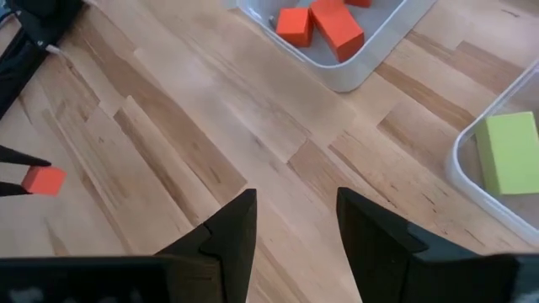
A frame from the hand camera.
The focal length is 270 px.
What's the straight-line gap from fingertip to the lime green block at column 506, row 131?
Measured from the fingertips, the lime green block at column 506, row 131 is 19.6 cm away.
